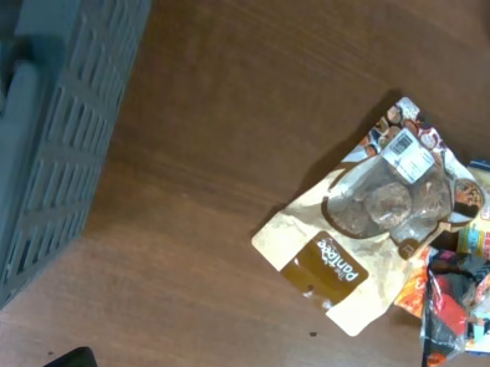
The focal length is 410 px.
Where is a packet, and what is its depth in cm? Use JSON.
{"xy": [342, 241], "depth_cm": 41.8}
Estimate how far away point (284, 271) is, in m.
0.424
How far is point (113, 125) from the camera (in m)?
0.376
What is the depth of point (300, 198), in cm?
43.1
